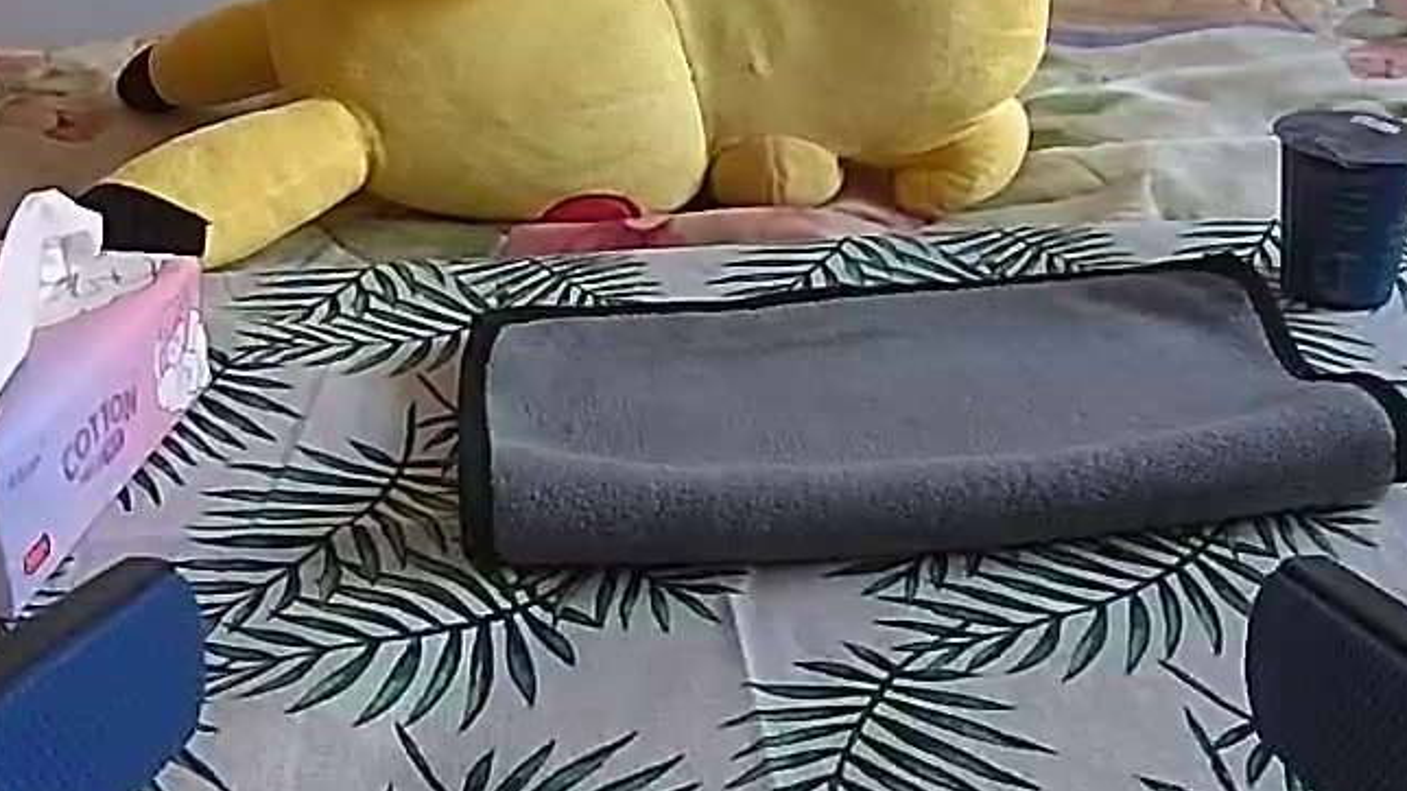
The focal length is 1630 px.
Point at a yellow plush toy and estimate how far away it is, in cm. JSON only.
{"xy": [658, 18], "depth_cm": 75.0}
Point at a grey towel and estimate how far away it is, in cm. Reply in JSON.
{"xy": [920, 422], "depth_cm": 51.2}
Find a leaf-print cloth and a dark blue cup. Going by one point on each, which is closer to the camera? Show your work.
Leaf-print cloth: pixel (724, 783), depth ≈ 36.1 cm
Dark blue cup: pixel (1351, 204), depth ≈ 59.7 cm
Compare the depths: 36.1 < 59.7
Closer to the camera: leaf-print cloth
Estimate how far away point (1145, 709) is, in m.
0.385
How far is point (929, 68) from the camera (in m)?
0.770
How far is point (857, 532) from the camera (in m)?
0.452
